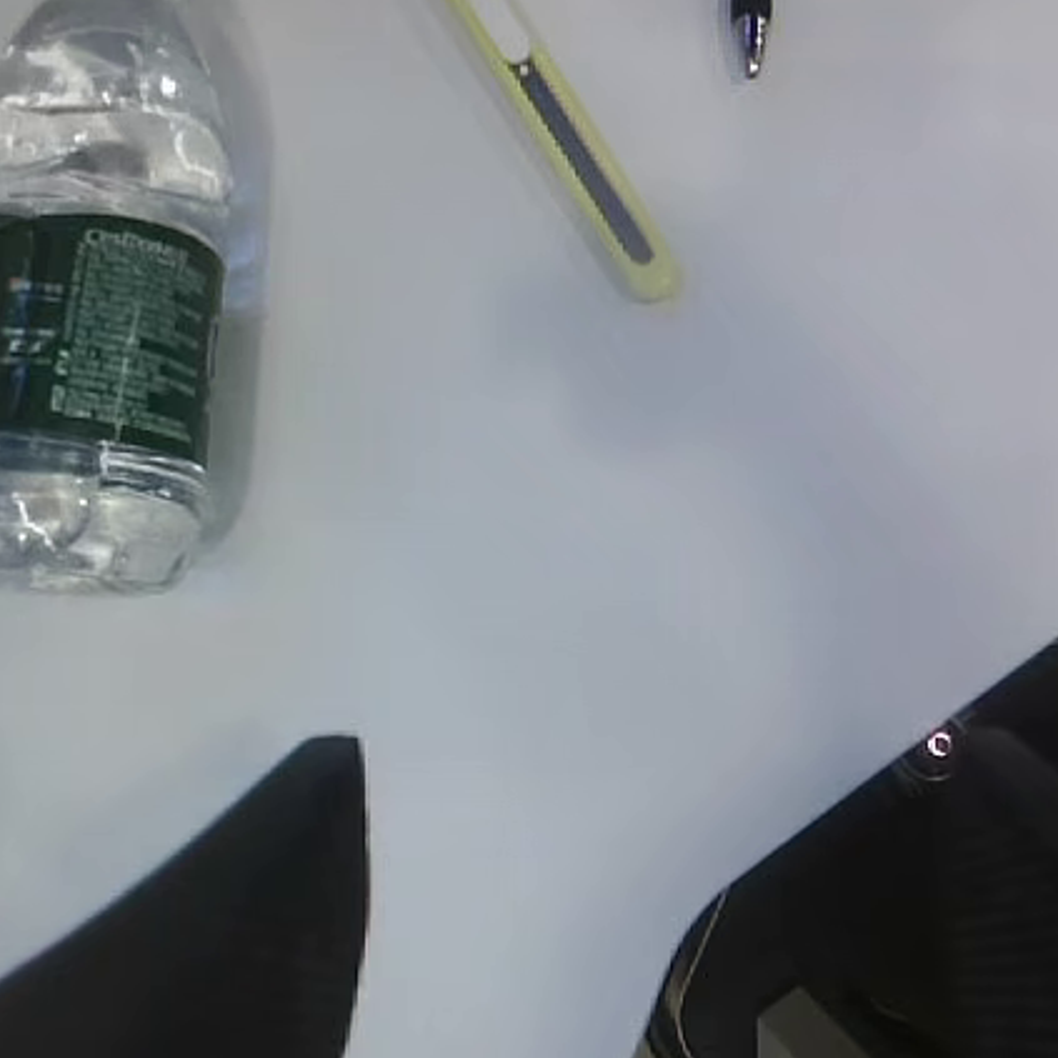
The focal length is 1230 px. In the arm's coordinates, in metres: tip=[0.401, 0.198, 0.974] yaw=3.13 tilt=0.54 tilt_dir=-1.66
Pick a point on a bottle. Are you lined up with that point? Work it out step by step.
Bottle: at (66, 481)
Where the gripper would land: (604, 754)
Gap right in the picture ≈ -0.120 m
Gap up in the picture ≈ 0.060 m
Picture right, in the arm's axes = (cos(yaw), sin(yaw)) = (cos(3.13), sin(3.13)) = (-1.000, 0.012)
Picture up, in the arm's axes = (-sin(yaw), cos(yaw)) = (-0.012, -1.000)
Move = gap right × picture right + gap up × picture up = -0.120 × (-1.000, 0.012) + 0.060 × (-0.012, -1.000) = (0.119, -0.061) m
Target = tip + move = (0.401, 0.198) + (0.119, -0.061) = (0.520, 0.137) m
Length of the move = √(0.119² + (-0.061)²) = 0.134 m
Lined up (within 0.02 m)? 0.134 ≥ 0.02, so no
